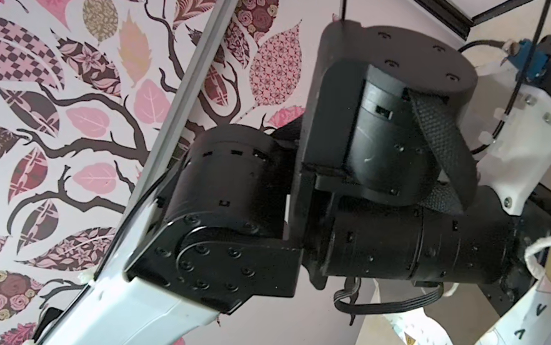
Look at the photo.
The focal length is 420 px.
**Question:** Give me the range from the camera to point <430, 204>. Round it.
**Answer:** 20 cm

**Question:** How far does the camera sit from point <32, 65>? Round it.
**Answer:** 74 cm

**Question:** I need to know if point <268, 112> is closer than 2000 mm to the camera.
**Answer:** yes

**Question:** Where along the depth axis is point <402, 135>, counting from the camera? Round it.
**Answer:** 17 cm

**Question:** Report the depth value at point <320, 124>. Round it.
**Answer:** 18 cm

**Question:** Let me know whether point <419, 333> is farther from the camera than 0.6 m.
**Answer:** no

